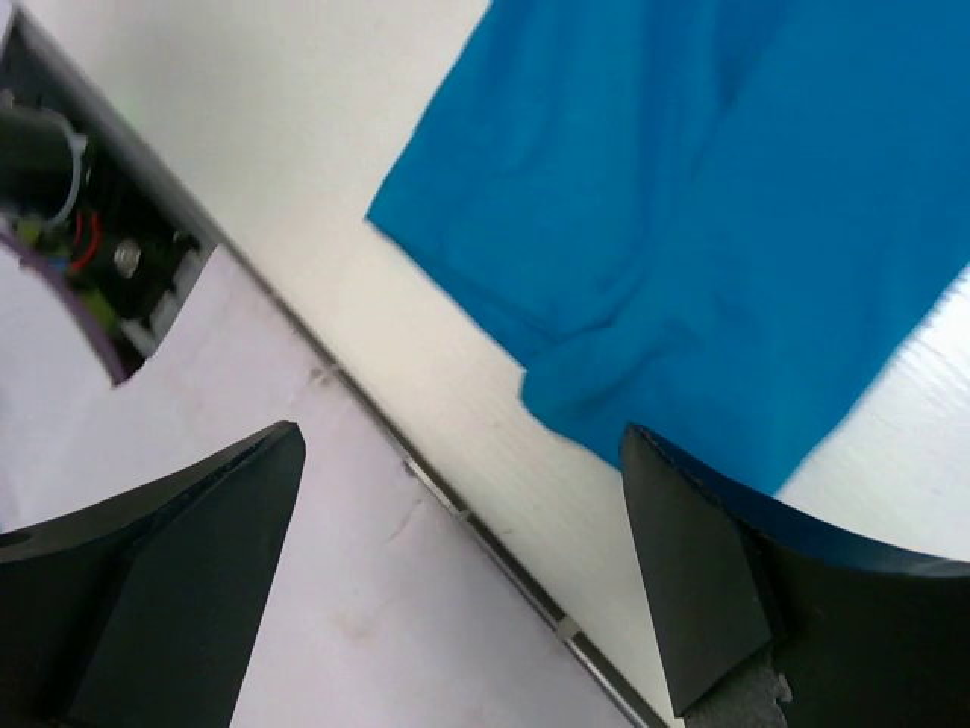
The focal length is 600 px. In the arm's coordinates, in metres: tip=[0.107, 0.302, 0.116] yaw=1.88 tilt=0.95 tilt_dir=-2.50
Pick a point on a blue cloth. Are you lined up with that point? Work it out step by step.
Blue cloth: pixel (694, 205)
Going straight down, the gripper lands at: (558, 415)
Gap right in the image ≈ 0.047 m
Gap up in the image ≈ 0.077 m
Image right, in the arm's axes = (cos(yaw), sin(yaw)) = (cos(1.88), sin(1.88)) = (-0.304, 0.953)
Image up, in the arm's axes = (-sin(yaw), cos(yaw)) = (-0.953, -0.304)
Move = gap right × image right + gap up × image up = 0.047 × (-0.304, 0.953) + 0.077 × (-0.953, -0.304) = (-0.088, 0.021) m
New position = tip + move = (0.107, 0.302) + (-0.088, 0.021) = (0.019, 0.323) m
Distance to move = √((-0.088)² + 0.021²) = 0.090 m
Lined up (within 0.02 m)? 0.090 ≥ 0.02, so no
